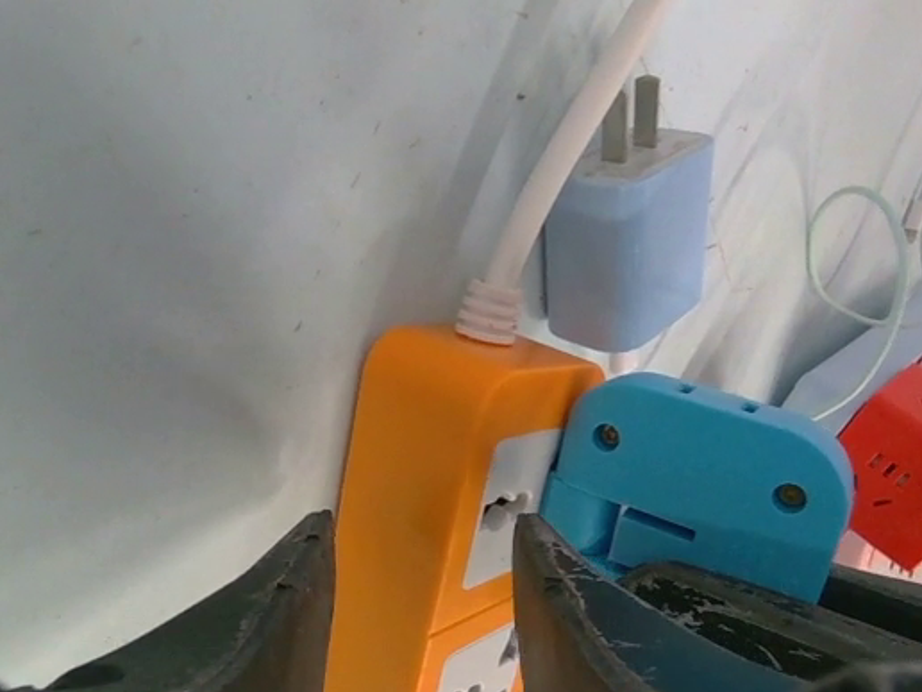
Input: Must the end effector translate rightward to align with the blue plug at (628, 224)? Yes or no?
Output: yes
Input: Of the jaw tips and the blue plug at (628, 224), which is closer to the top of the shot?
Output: the blue plug at (628, 224)
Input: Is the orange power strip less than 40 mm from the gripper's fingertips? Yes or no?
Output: yes
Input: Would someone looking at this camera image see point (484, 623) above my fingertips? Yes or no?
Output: no
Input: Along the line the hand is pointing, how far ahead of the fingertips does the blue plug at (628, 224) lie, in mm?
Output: about 60 mm
